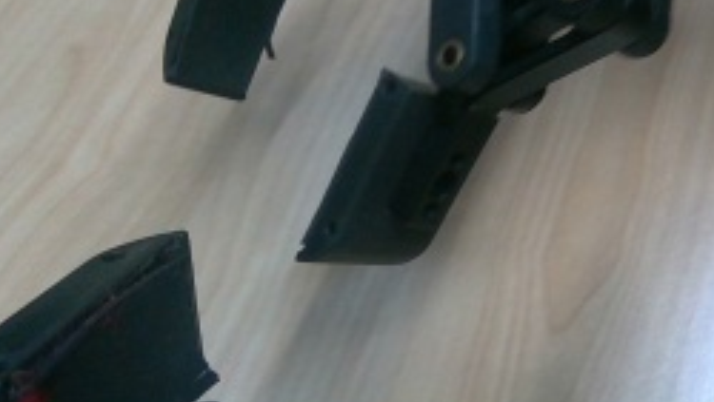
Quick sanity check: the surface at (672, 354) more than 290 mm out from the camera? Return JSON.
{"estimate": false}
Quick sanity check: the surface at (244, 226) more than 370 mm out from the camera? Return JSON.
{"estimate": false}
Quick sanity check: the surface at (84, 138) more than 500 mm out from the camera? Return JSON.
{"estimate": false}
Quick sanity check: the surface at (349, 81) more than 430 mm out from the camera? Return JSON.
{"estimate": false}
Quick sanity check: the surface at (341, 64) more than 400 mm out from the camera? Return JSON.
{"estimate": false}
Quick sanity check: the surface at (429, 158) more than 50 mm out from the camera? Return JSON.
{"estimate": true}
